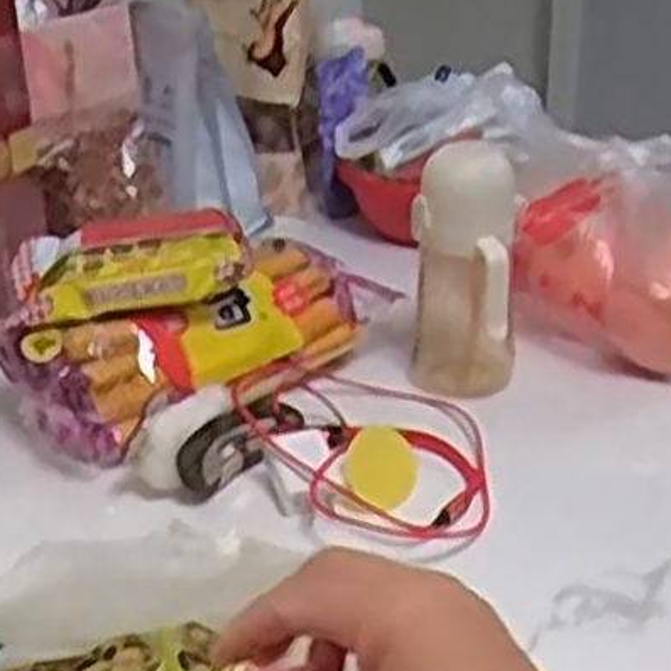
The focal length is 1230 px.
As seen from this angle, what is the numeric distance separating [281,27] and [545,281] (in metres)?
0.376

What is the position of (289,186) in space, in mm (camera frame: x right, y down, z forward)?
(-43, -141, 1197)

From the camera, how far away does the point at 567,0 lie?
2.626m

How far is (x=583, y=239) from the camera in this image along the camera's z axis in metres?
0.903

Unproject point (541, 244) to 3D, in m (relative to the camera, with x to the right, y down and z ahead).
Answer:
(0.154, -0.068, 0.918)

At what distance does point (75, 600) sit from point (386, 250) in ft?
2.110

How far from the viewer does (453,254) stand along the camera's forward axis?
0.844 meters

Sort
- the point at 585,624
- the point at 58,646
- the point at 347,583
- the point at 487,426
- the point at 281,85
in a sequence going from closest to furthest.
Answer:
the point at 347,583 → the point at 58,646 → the point at 585,624 → the point at 487,426 → the point at 281,85

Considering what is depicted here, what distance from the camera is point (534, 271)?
0.931m

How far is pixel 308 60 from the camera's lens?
1.145 metres

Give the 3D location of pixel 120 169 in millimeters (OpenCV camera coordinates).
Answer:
(-172, -132, 1021)

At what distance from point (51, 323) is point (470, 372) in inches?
12.01

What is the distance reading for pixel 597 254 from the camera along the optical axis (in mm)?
885

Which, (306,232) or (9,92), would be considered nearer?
(9,92)

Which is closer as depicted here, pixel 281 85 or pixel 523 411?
pixel 523 411

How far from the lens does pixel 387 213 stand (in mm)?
1128

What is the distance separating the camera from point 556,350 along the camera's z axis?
0.921 meters

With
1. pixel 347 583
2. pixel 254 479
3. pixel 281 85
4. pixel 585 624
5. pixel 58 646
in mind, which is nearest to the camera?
pixel 347 583

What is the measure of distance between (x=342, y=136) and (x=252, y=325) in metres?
0.305

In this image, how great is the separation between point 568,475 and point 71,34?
52.0 centimetres

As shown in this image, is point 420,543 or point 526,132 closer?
point 420,543

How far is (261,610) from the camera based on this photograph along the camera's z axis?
0.420 meters

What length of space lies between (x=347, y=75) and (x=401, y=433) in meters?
0.487
